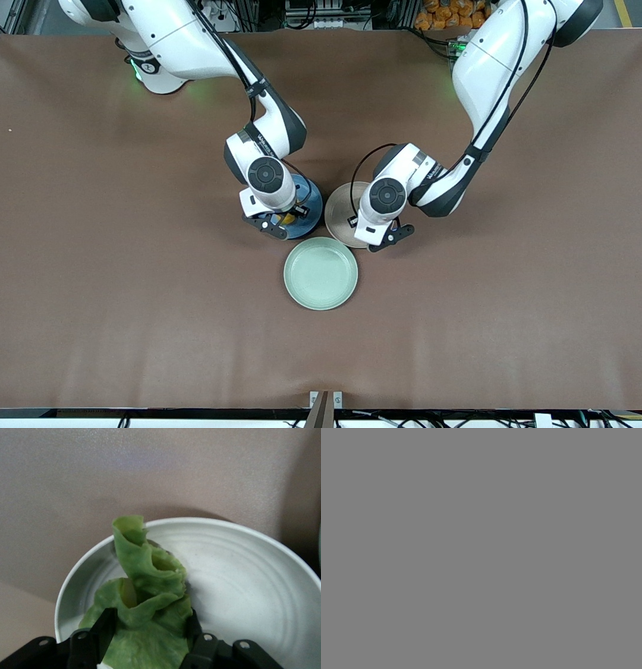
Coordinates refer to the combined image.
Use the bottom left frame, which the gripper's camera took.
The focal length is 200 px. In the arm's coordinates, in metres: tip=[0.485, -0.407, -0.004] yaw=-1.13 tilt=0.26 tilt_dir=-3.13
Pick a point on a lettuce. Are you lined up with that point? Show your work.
Lettuce: at (143, 598)
Where the gripper would land: (149, 624)
Gap right in the image ≈ 0.001 m
Gap up in the image ≈ 0.040 m
Image right, in the arm's axes = (cos(yaw), sin(yaw)) = (cos(-1.13), sin(-1.13)) = (0.427, -0.904)
Image up, in the arm's axes = (-sin(yaw), cos(yaw)) = (0.904, 0.427)
Move = gap right × image right + gap up × image up = 0.001 × (0.427, -0.904) + 0.040 × (0.904, 0.427) = (0.037, 0.016) m
Target = tip + move = (0.485, -0.407) + (0.037, 0.016) = (0.522, -0.391) m
Distance to move = √(0.037² + 0.016²) = 0.040 m
Lined up (within 0.02 m)? 0.040 ≥ 0.02, so no
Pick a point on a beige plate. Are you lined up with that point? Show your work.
Beige plate: at (250, 573)
Where the gripper would land: (149, 624)
Gap right in the image ≈ 0.074 m
Gap up in the image ≈ 0.054 m
Image right, in the arm's axes = (cos(yaw), sin(yaw)) = (cos(-1.13), sin(-1.13)) = (0.427, -0.904)
Image up, in the arm's axes = (-sin(yaw), cos(yaw)) = (0.904, 0.427)
Move = gap right × image right + gap up × image up = 0.074 × (0.427, -0.904) + 0.054 × (0.904, 0.427) = (0.080, -0.044) m
Target = tip + move = (0.485, -0.407) + (0.080, -0.044) = (0.565, -0.451) m
Distance to move = √(0.080² + (-0.044)²) = 0.091 m
Lined up (within 0.02 m)? 0.091 ≥ 0.02, so no
